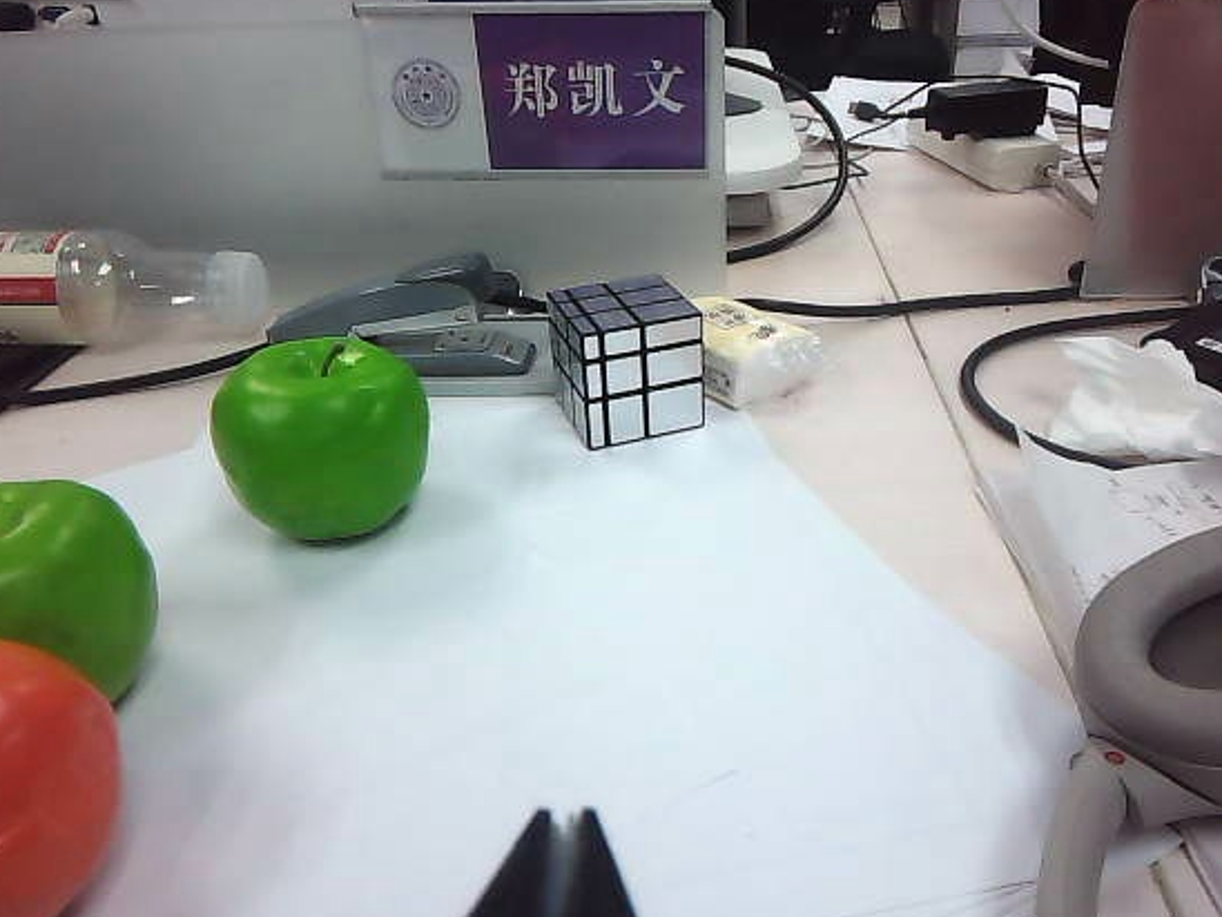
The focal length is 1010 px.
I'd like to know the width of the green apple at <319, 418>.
7.6 cm.
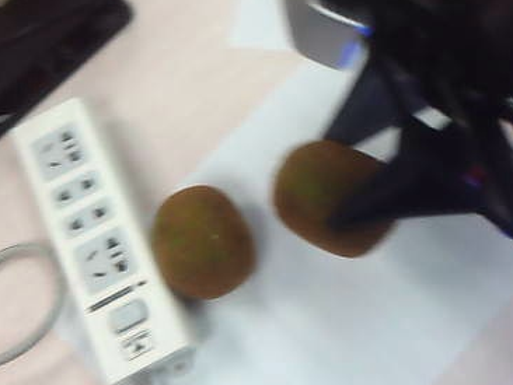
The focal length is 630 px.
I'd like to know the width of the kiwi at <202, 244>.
5.7 cm.
